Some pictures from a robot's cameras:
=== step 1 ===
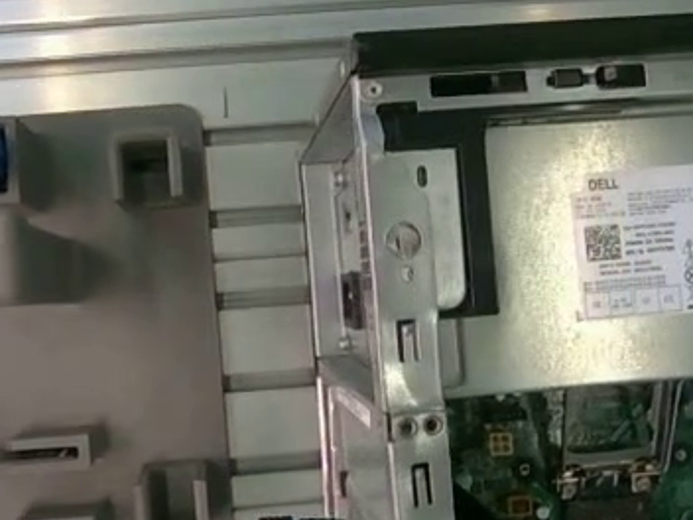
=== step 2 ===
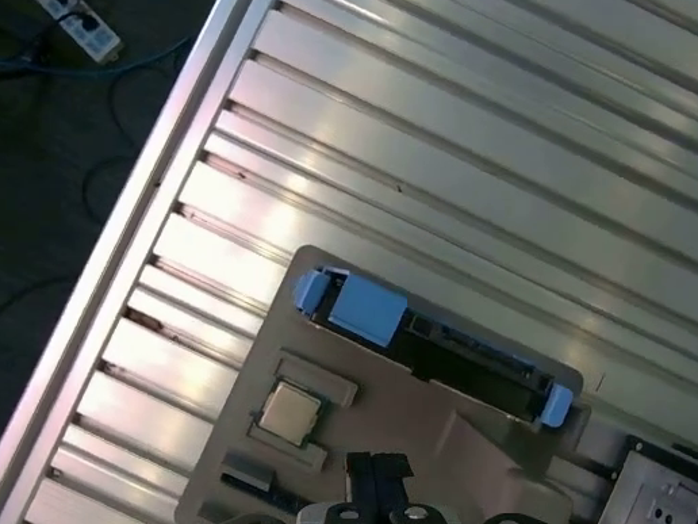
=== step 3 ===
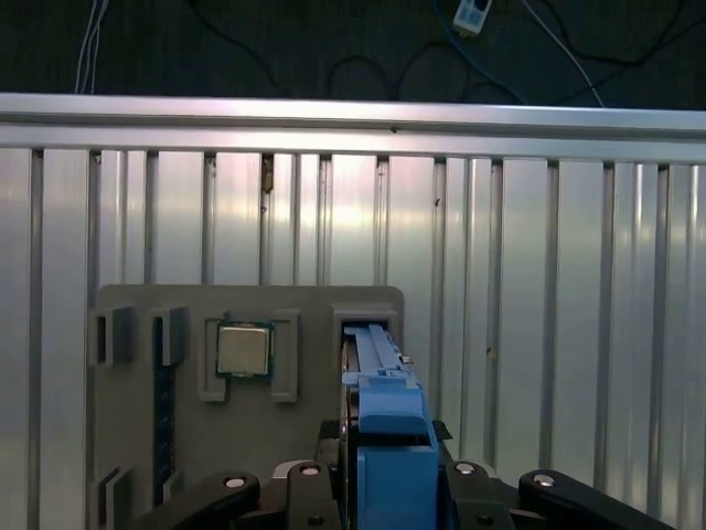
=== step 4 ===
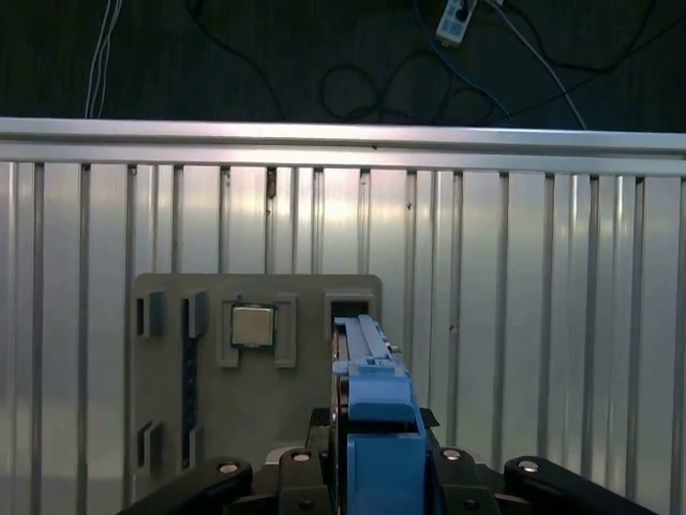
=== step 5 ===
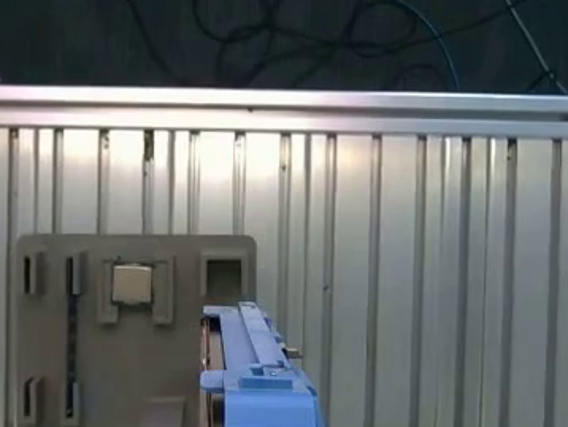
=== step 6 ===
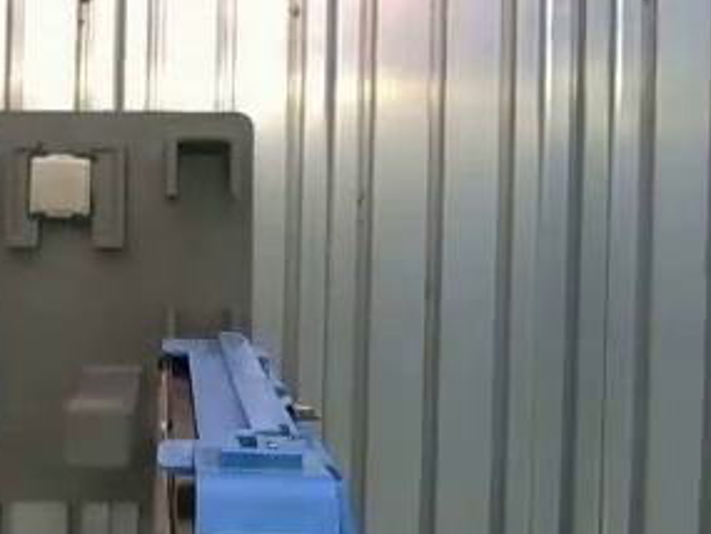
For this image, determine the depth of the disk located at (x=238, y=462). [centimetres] 12.9 cm
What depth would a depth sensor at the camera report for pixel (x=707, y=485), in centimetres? 60.8 cm
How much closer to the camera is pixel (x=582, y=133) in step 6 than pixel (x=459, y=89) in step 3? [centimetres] 55.9 cm
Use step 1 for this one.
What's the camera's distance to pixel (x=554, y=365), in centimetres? 23.0 cm
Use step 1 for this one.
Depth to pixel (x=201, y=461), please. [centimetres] 35.9 cm
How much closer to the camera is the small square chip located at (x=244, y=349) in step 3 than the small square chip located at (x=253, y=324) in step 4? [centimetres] 6.1 cm
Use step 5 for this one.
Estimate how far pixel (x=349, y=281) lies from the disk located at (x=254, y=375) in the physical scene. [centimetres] 43.0 cm
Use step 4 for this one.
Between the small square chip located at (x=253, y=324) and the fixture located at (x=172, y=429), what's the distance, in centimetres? 11.7 cm
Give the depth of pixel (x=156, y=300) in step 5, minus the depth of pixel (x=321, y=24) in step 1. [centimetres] 14.3 cm
